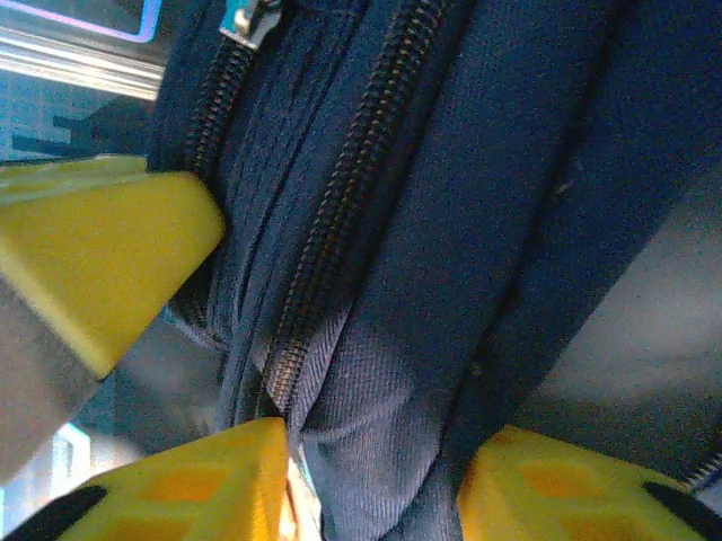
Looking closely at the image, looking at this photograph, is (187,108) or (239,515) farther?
(187,108)

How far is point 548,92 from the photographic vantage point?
0.07 metres

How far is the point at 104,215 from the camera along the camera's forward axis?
0.251ft

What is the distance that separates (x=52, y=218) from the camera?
7.1 cm

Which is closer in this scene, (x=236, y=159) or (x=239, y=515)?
(x=239, y=515)

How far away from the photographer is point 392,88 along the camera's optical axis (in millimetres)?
67

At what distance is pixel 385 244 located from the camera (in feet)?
0.24

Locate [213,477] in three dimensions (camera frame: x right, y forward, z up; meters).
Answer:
(-0.023, 0.069, -0.032)

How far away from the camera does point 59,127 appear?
630 mm

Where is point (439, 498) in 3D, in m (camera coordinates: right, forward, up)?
(0.014, 0.081, -0.041)

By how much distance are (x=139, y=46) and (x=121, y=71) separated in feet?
0.20

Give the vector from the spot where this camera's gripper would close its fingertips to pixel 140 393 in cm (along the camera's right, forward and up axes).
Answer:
(-34.5, 58.4, -14.9)

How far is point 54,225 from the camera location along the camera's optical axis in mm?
71

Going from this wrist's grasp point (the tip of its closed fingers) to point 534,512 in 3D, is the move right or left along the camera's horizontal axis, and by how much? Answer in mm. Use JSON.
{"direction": "right", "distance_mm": 21}

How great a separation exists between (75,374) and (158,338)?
0.68m

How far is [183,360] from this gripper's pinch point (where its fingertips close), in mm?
690

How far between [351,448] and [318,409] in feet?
0.03

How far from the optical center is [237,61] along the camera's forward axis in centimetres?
8.3

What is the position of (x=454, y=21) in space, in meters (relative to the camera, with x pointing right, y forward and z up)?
(0.014, 0.068, 0.039)

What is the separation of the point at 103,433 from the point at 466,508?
28.53 inches

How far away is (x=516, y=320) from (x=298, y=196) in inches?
1.67

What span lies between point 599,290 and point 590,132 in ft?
0.08

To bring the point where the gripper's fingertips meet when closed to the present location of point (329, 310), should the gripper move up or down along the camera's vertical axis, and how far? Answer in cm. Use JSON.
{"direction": "up", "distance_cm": 2.8}

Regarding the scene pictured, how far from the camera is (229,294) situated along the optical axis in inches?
3.70
